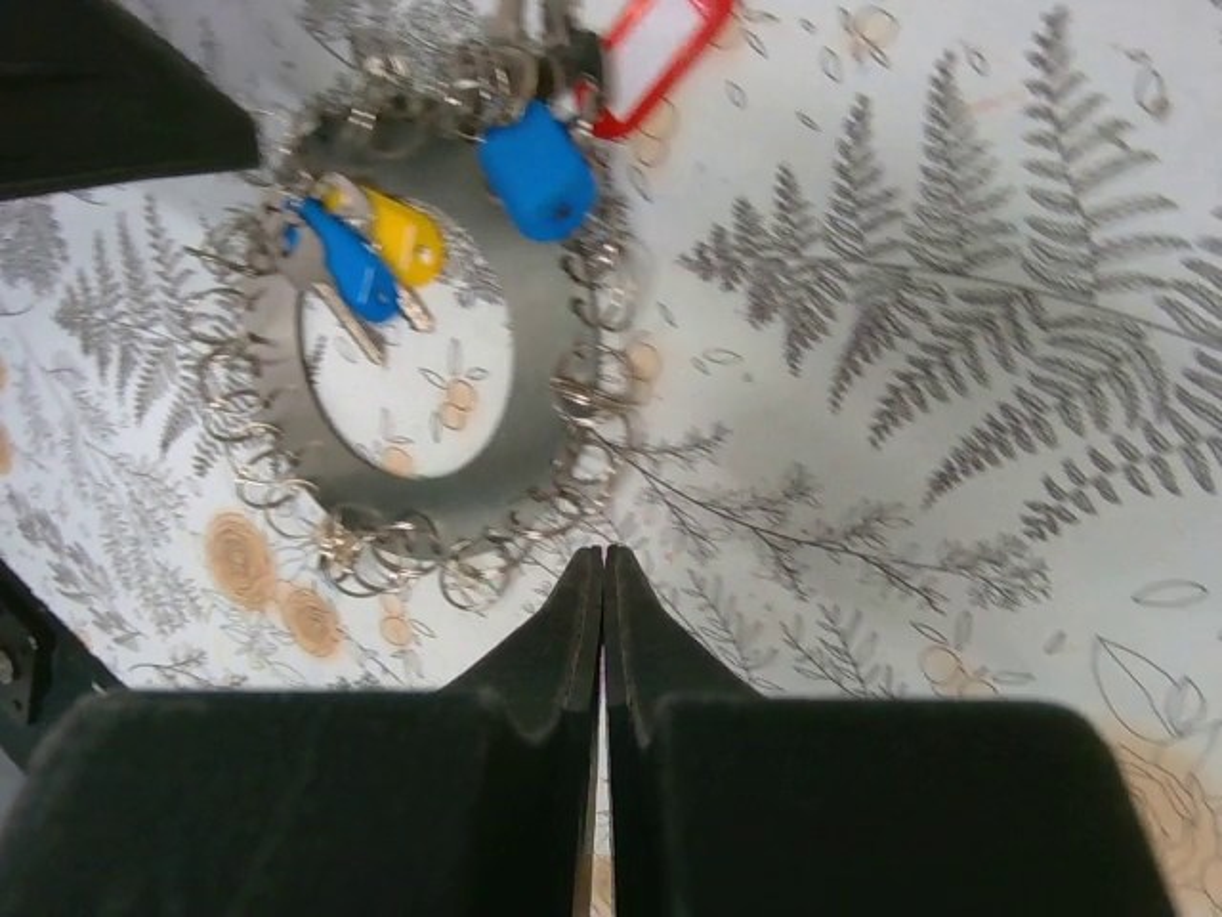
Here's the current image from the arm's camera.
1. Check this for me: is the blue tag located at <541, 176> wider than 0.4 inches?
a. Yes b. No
a.
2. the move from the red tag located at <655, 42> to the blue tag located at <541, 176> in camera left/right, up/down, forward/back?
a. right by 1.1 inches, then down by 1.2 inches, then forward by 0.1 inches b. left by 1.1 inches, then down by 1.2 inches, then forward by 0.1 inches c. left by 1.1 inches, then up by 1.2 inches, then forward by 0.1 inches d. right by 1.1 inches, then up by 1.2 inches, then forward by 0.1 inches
b.
